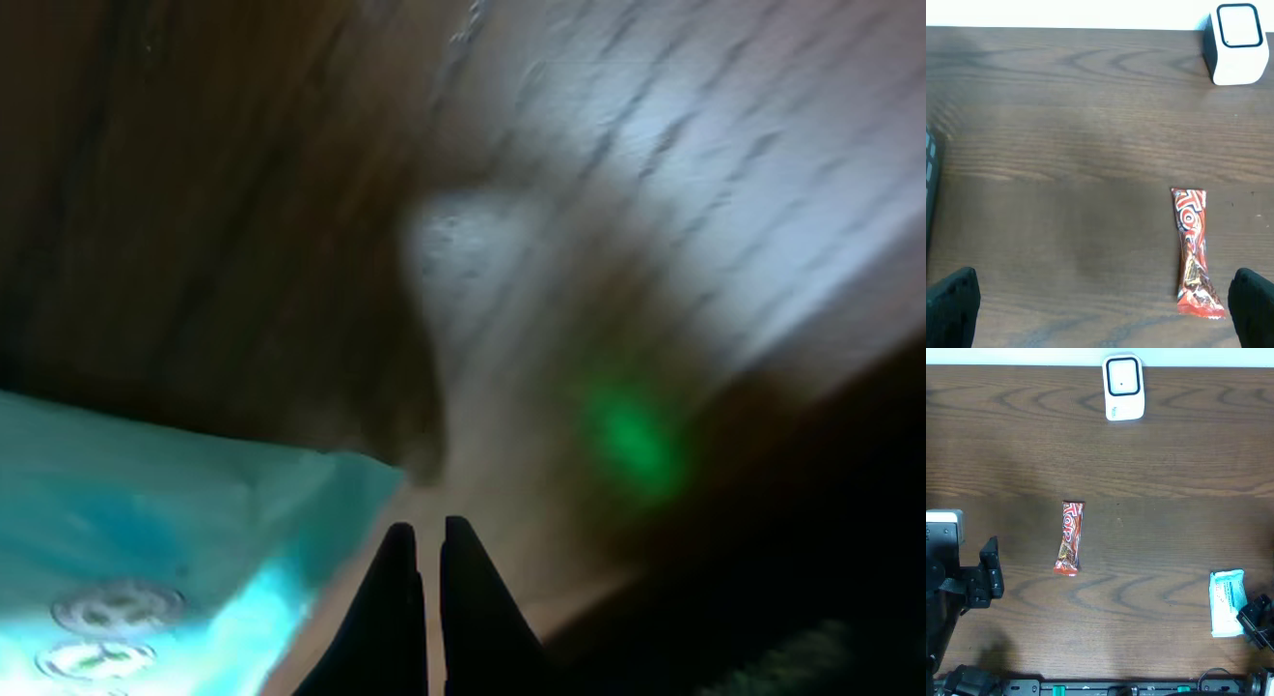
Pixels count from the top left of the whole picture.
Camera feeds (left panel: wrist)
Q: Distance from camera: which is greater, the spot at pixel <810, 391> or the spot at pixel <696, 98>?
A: the spot at pixel <810, 391>
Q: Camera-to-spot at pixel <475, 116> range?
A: approx. 2.6 inches
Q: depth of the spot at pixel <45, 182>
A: approx. 2.5 inches
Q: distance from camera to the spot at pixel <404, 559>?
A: approx. 3.1 inches
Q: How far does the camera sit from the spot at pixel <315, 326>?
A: approx. 3.1 inches
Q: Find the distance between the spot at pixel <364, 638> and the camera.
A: approx. 2.4 inches
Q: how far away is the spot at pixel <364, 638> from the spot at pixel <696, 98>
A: approx. 2.6 inches
